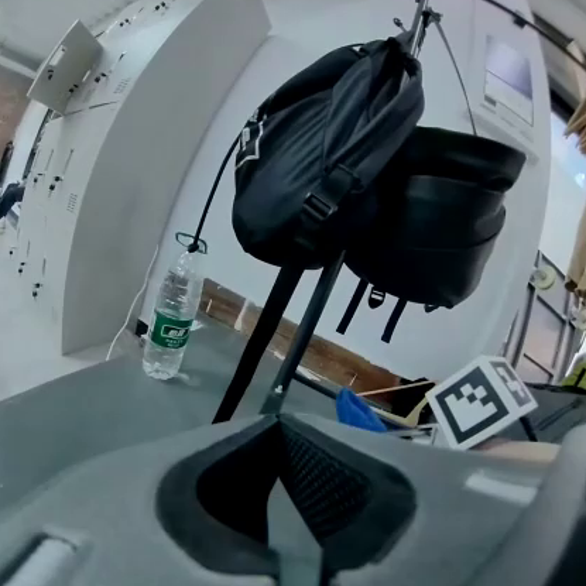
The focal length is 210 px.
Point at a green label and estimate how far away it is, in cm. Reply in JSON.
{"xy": [171, 326], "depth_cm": 40.9}
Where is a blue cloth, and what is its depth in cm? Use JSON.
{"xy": [359, 413], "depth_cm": 27.2}
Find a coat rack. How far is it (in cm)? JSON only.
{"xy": [311, 326], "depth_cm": 30.6}
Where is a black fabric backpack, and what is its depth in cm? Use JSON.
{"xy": [322, 153], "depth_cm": 21.2}
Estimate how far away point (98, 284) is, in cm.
68.9
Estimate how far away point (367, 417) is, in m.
0.269
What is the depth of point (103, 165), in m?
0.491
